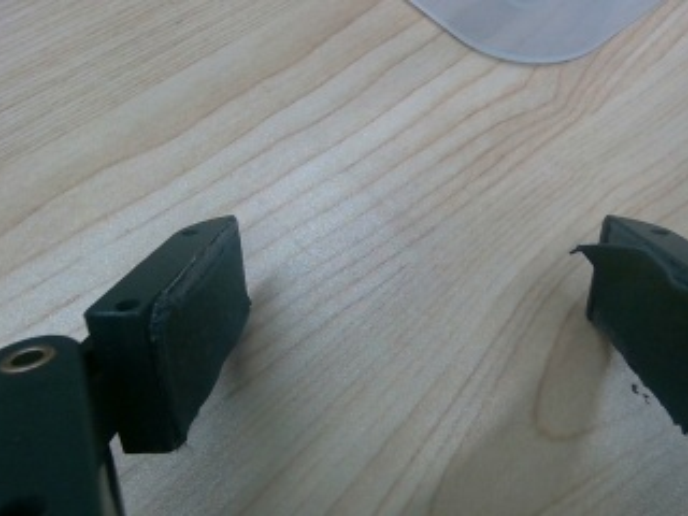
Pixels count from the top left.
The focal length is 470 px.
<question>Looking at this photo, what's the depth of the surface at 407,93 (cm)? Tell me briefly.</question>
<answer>The surface at 407,93 sits 13.3 centimetres from the camera.</answer>
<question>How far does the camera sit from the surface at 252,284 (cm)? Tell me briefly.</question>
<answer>The surface at 252,284 appears at a camera distance of 11.4 centimetres.</answer>
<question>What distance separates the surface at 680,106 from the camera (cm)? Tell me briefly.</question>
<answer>The estimated depth of the surface at 680,106 from the camera is 12.6 centimetres.</answer>
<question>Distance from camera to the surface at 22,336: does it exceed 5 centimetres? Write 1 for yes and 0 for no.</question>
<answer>1</answer>
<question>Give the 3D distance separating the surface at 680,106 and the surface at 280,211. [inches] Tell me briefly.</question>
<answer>The surface at 680,106 and the surface at 280,211 are 4.6 inches apart.</answer>
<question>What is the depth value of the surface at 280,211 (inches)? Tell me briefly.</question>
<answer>From the lens, the surface at 280,211 is about 4.8 inches away.</answer>
